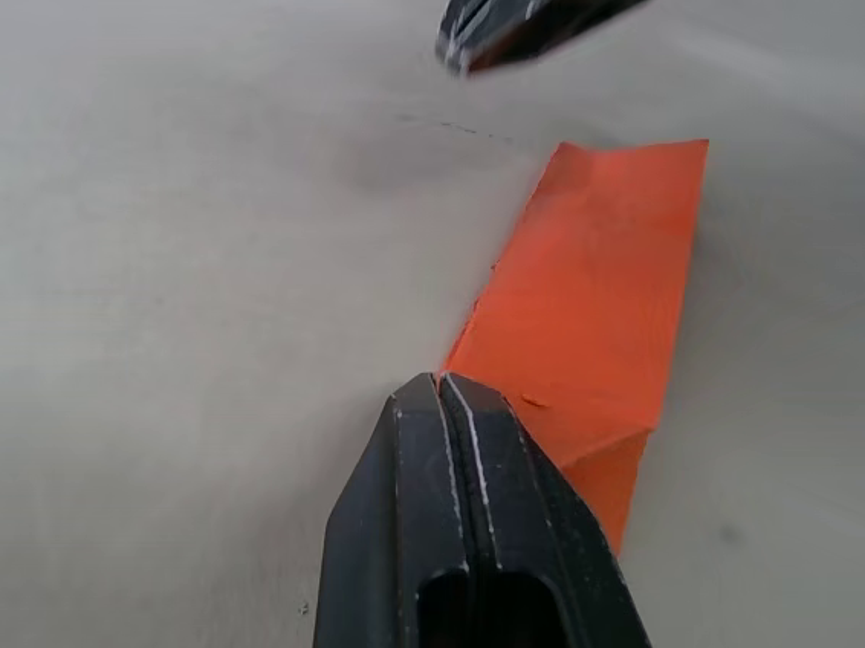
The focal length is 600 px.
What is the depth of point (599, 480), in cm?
9.4
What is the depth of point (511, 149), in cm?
15.3
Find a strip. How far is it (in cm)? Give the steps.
Location: (590, 295)
Edges: (482, 292), (672, 349)
Size in pixels = √((672 − 482)² + (349 − 292)²) = 198 px
Physical size ≈ 3.7 cm
Depth = focal length × physical size / size in pixels = 600 × 3.7 / 198 = 11.2 cm
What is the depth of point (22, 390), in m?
0.100
